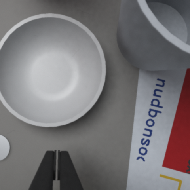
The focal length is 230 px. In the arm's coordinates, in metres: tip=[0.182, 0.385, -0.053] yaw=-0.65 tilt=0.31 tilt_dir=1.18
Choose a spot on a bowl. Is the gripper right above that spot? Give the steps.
Bowl: pixel (49, 70)
Spot straight below the gripper: (61, 144)
Gap right in the image ≈ -0.012 m
Gap up in the image ≈ 0.065 m
Image right, in the arm's axes = (cos(yaw), sin(yaw)) = (cos(-0.65), sin(-0.65)) = (0.796, -0.605)
Image up, in the arm's axes = (-sin(yaw), cos(yaw)) = (0.605, 0.796)
Move = gap right * image right + gap up * image up = -0.012 * (0.796, -0.605) + 0.065 * (0.605, 0.796) = (0.030, 0.059) m
New position = tip + move = (0.182, 0.385) + (0.030, 0.059) = (0.212, 0.444) m
Length of the move = sqrt(0.030^2 + 0.059^2) = 0.066 m
Lined up (within 0.02 m)? 0.066 >= 0.02, so no
